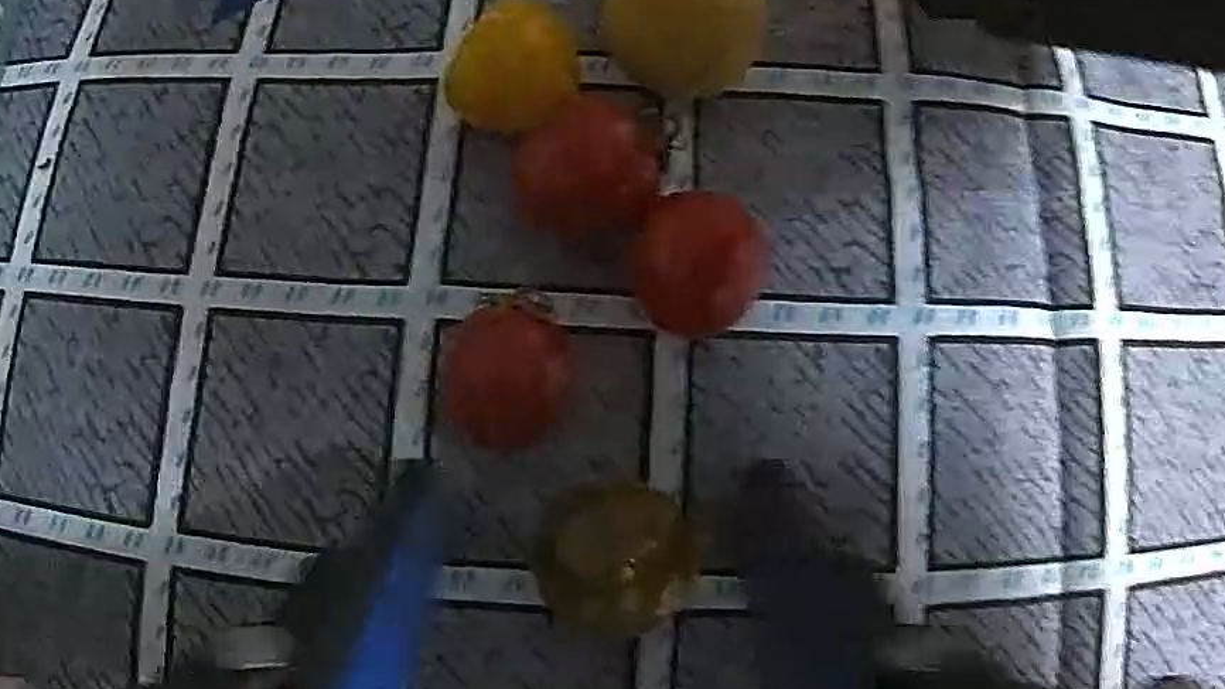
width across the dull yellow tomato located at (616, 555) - 21 mm.
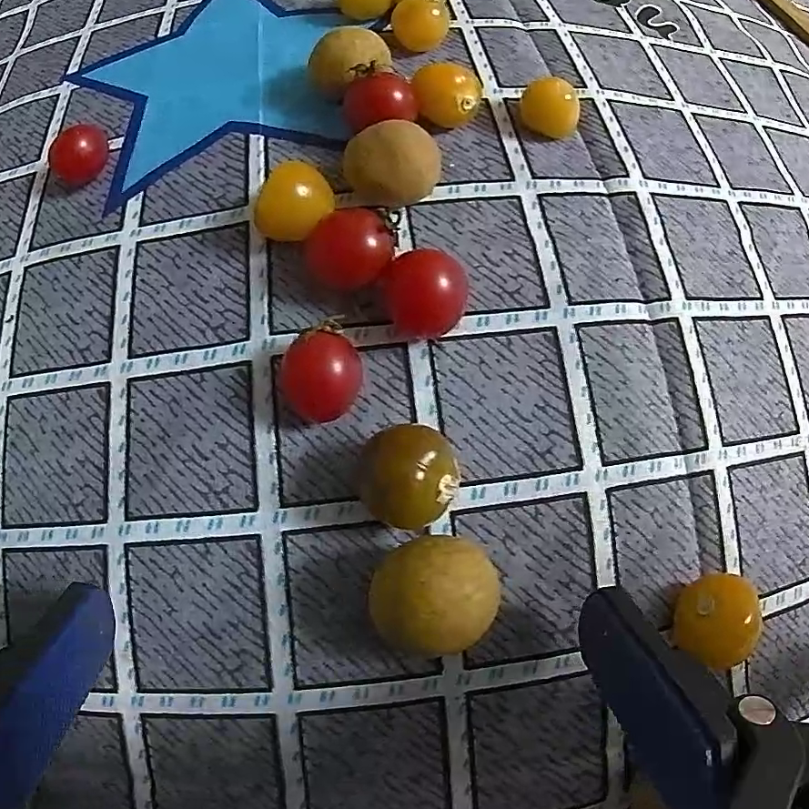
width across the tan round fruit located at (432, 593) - 27 mm.
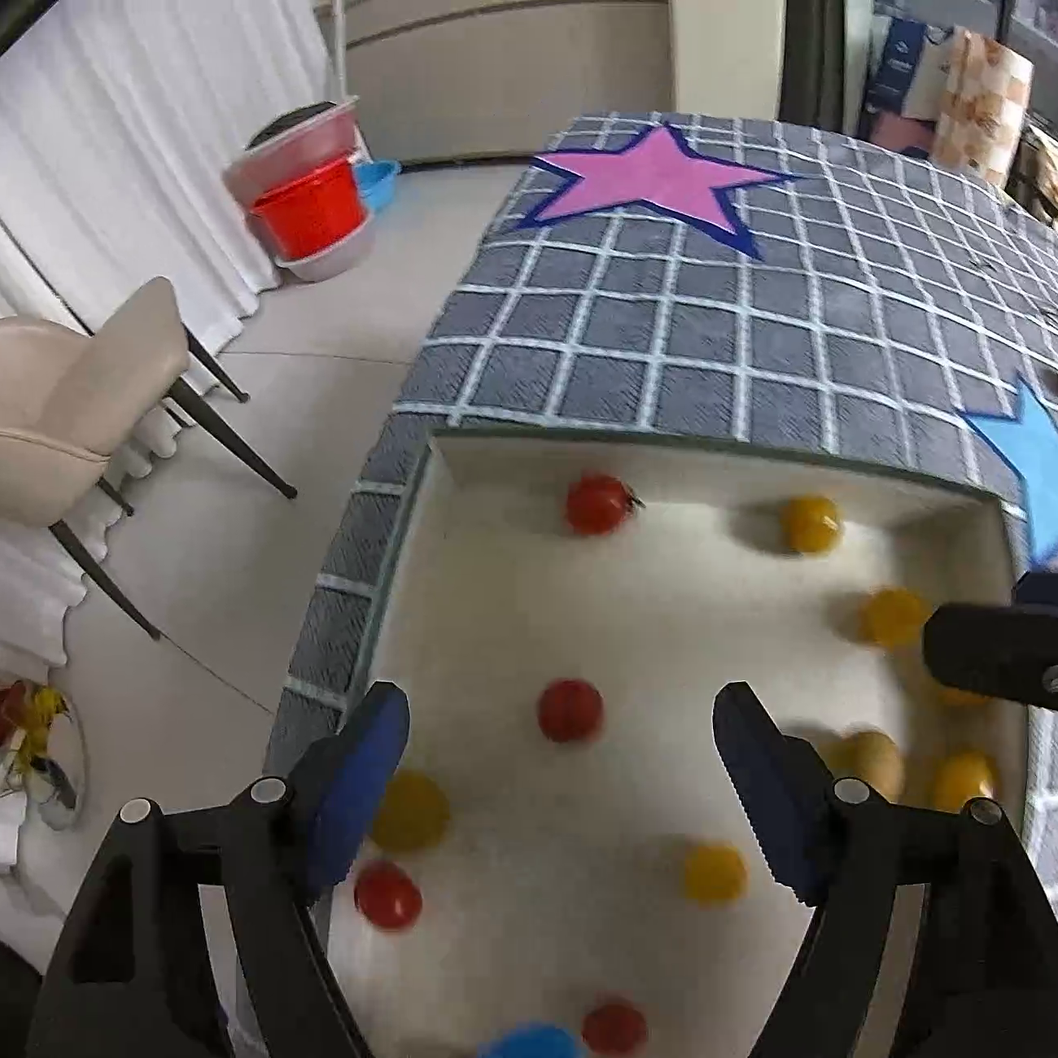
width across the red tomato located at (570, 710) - 20 mm.
